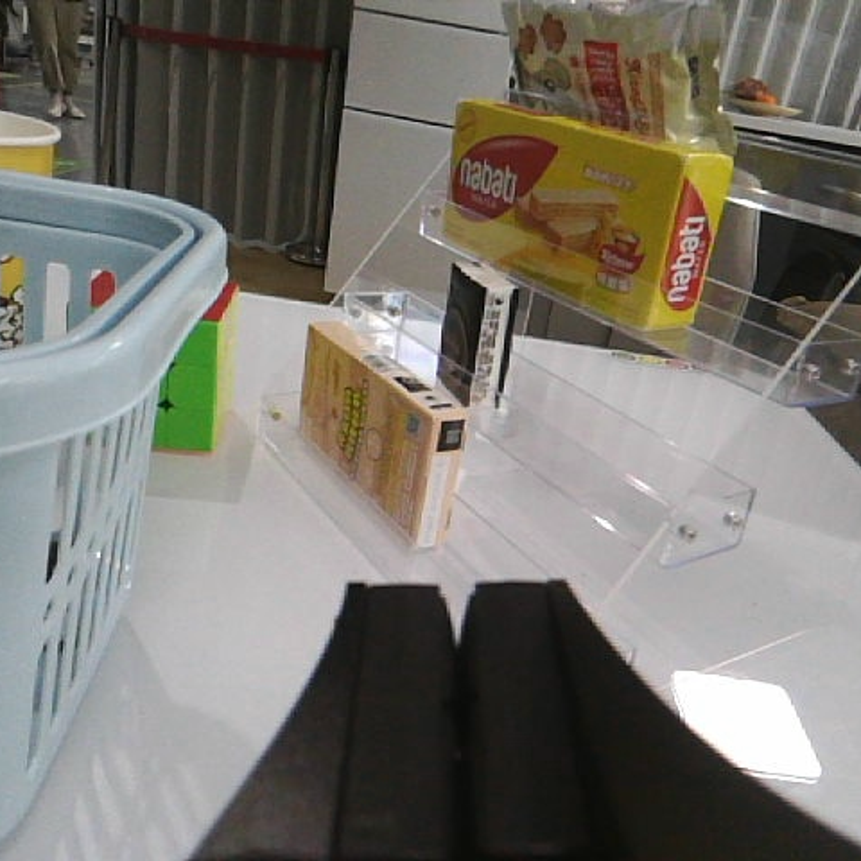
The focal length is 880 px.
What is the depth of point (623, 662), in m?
0.09
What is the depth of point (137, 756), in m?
0.34
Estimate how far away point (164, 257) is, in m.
0.31
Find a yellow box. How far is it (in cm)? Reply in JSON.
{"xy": [600, 214], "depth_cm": 47.4}
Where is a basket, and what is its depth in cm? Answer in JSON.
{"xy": [9, 452], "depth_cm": 20.1}
